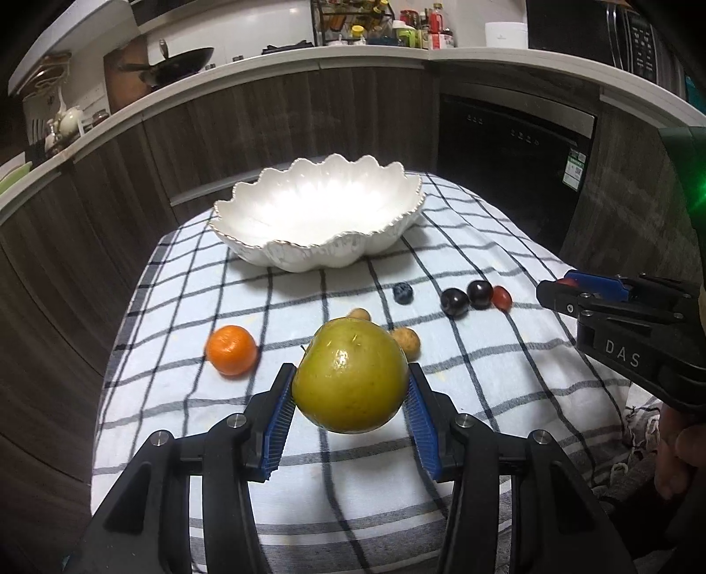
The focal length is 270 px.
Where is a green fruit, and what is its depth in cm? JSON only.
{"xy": [349, 385], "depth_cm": 8.5}
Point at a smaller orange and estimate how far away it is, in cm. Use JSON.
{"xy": [231, 349], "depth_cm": 20.6}
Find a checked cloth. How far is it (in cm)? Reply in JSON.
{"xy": [347, 503], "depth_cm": 14.2}
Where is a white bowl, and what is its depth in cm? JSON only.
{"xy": [334, 212], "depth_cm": 40.5}
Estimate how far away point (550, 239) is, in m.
0.504
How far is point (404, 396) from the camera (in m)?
0.097
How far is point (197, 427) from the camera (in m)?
0.183
